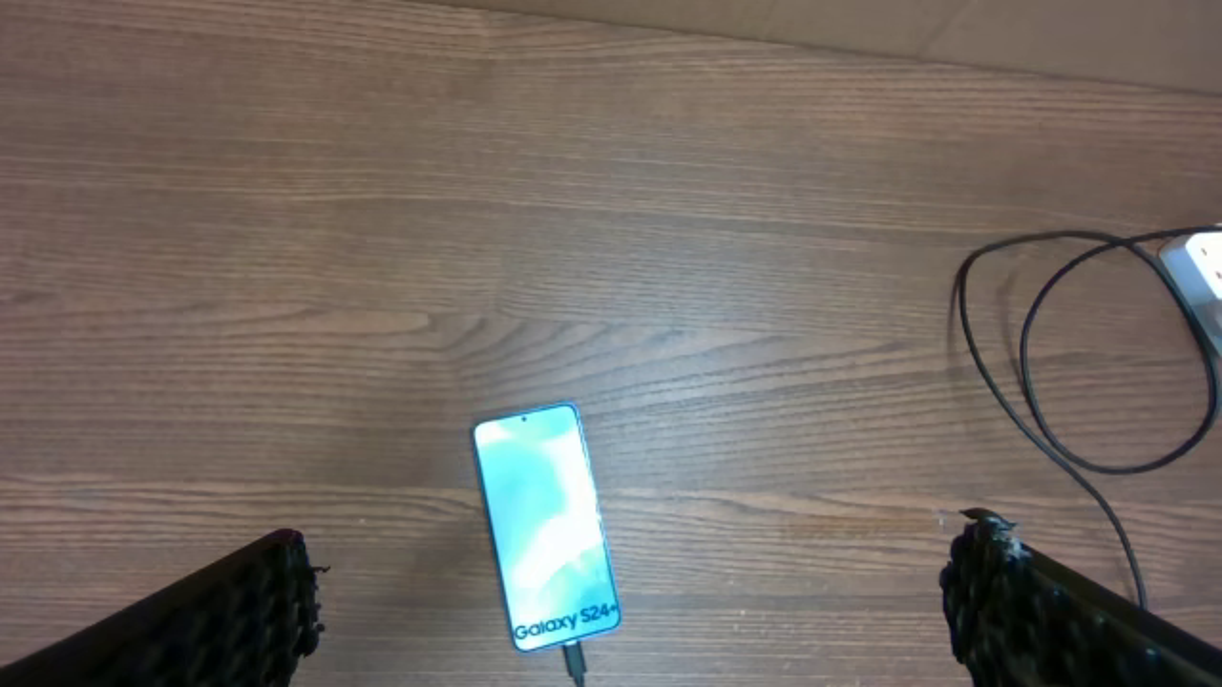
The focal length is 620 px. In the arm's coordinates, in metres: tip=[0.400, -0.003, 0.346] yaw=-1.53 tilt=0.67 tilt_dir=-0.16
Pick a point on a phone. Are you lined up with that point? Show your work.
Phone: at (531, 458)
Where the gripper would land if lowered straight down: (533, 488)
Offset right in the picture ≈ -0.002 m
Offset up in the picture ≈ 0.020 m
Picture right, in the arm's axes = (cos(yaw), sin(yaw)) = (cos(-1.53), sin(-1.53)) = (0.041, -0.999)
Picture up, in the arm's axes = (-sin(yaw), cos(yaw)) = (0.999, 0.041)
Move = offset right * picture right + offset up * picture up = -0.002 * (0.041, -0.999) + 0.020 * (0.999, 0.041) = (0.020, 0.003) m
Target = tip + move = (0.400, -0.003) + (0.020, 0.003) = (0.420, 0.000) m
Distance to move = sqrt(0.020^2 + 0.003^2) = 0.02022 m
Lined up (within 0.02 m)? 0.02022 >= 0.02, so no
